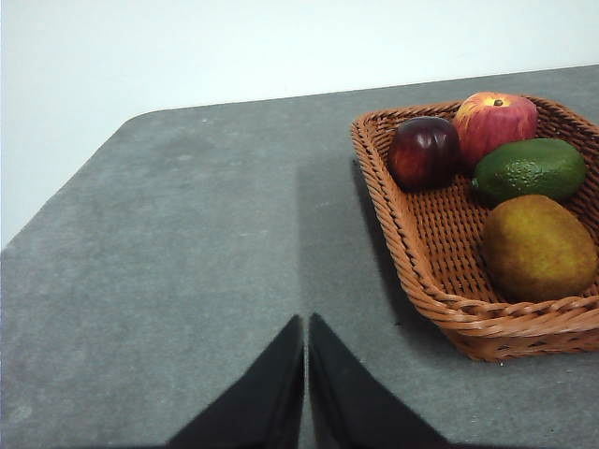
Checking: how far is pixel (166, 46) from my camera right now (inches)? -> 25.7
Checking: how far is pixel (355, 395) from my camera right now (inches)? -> 3.1
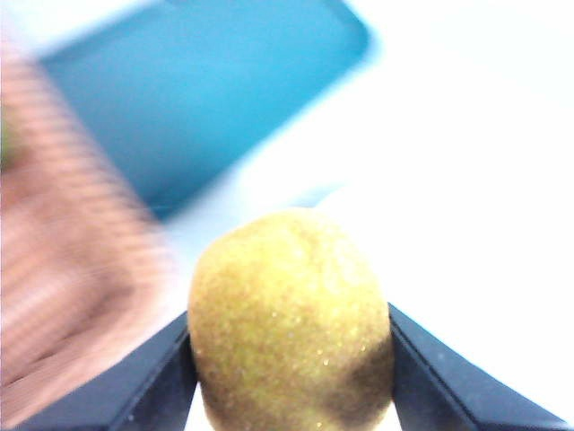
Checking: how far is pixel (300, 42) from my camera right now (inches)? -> 14.1
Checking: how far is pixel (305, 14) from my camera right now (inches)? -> 14.4
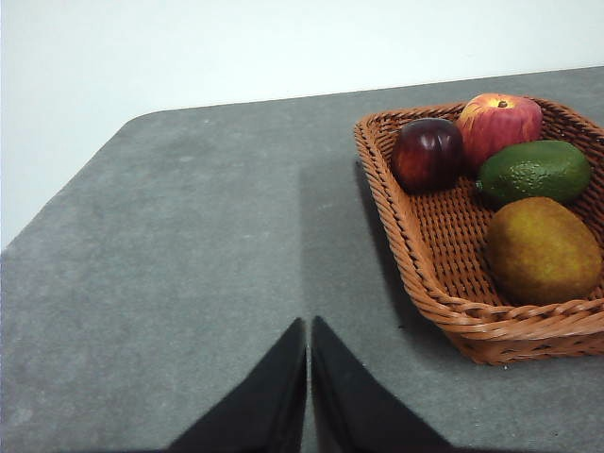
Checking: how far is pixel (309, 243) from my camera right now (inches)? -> 14.1
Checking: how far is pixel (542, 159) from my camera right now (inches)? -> 12.6
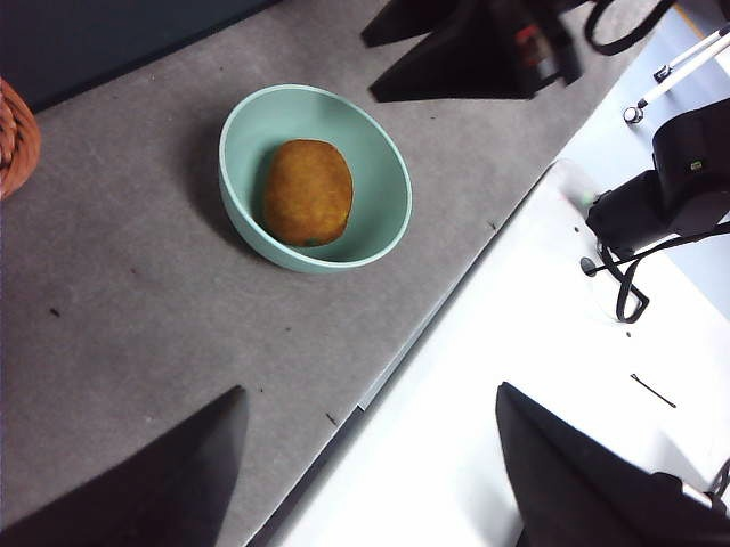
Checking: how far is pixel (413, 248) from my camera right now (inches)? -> 15.3
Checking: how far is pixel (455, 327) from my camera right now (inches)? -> 14.9
